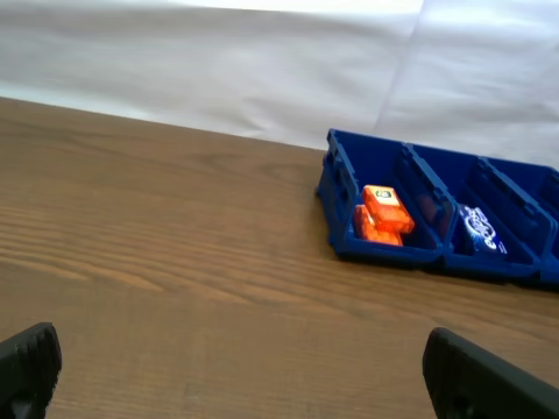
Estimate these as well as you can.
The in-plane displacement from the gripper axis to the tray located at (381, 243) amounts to 125 millimeters right and 116 millimeters down.
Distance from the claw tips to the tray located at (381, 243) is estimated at 300 millimeters.
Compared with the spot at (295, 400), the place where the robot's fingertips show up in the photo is higher.
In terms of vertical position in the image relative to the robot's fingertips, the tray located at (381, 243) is further up.
